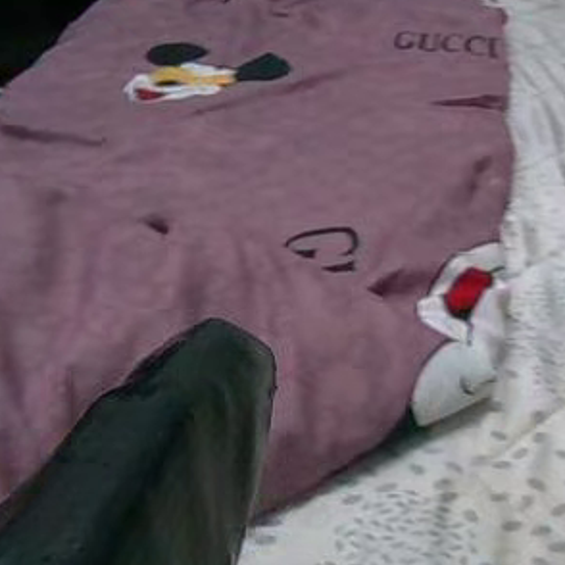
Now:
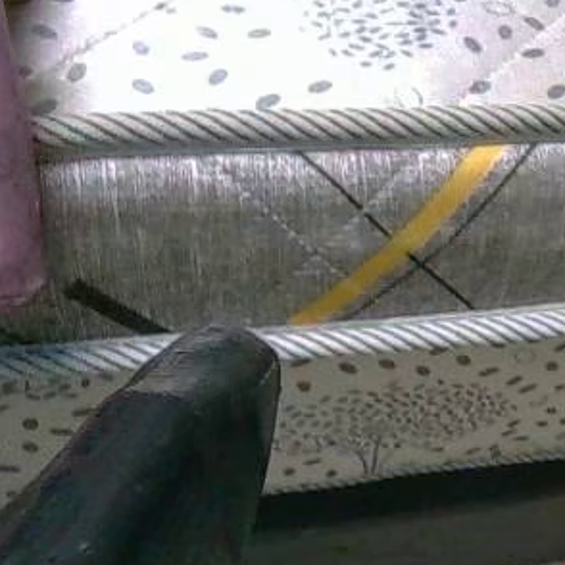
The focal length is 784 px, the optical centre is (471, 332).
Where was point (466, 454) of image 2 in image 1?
out of view
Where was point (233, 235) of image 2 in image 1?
out of view
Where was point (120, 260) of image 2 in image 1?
out of view
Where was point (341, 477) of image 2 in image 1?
out of view
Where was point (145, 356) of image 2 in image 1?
out of view
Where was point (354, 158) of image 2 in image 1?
out of view
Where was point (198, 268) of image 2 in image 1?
out of view
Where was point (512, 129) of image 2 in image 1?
out of view
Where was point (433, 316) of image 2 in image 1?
out of view
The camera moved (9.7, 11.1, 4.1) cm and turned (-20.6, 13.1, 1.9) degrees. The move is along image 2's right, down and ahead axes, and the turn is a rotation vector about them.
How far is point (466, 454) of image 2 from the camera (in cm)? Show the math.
Match in image 1: out of view, so can't triangulate
Depth by eye ≈ 38.4 cm
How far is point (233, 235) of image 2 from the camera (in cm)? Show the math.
Match in image 1: out of view, so can't triangulate
Depth by eye ≈ 24.0 cm
